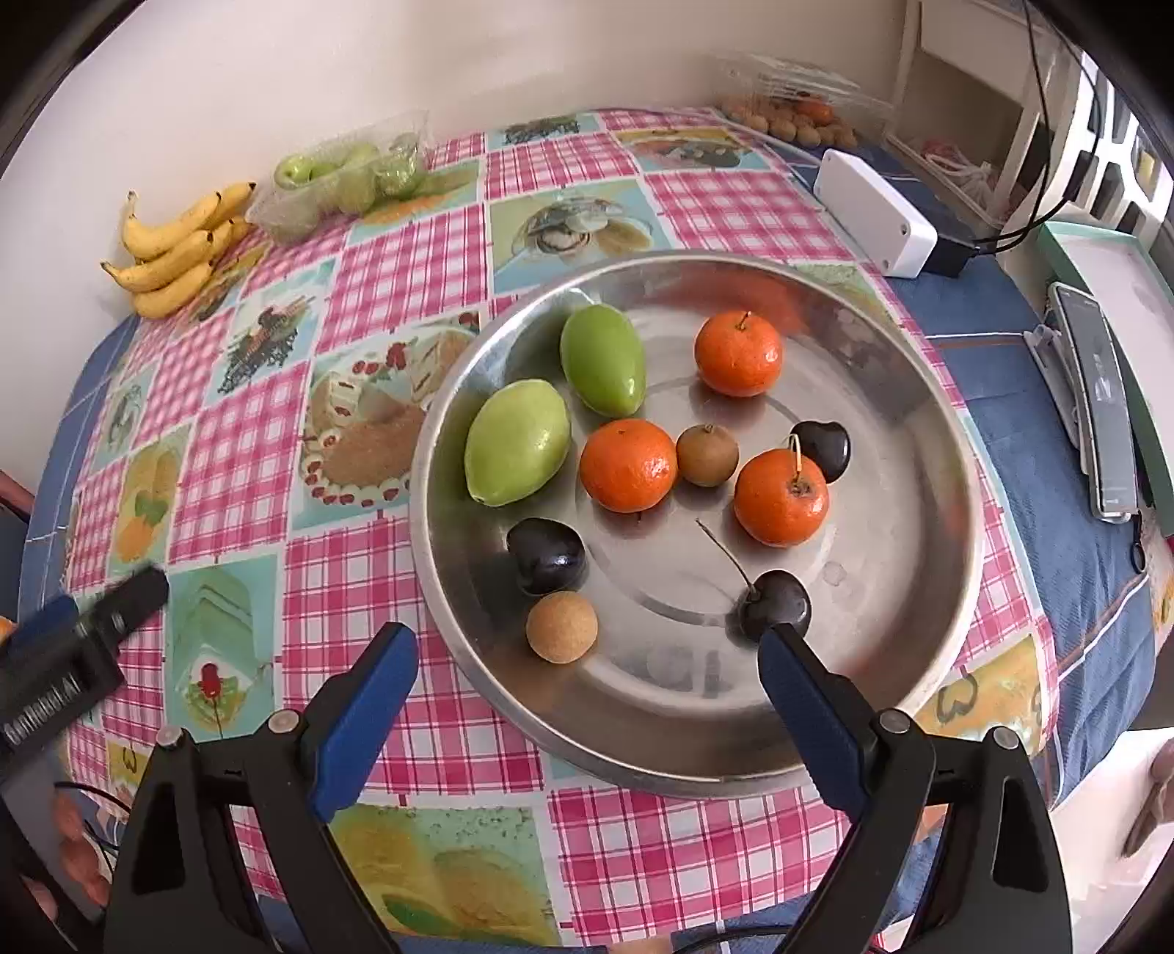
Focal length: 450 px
What width must the gripper clear to close on the small brown fruit seen at (560, 624)?
2.5 cm
How far is the small brown fruit seen at (560, 624) away from the metal tray seen at (666, 707)?
5.1 cm
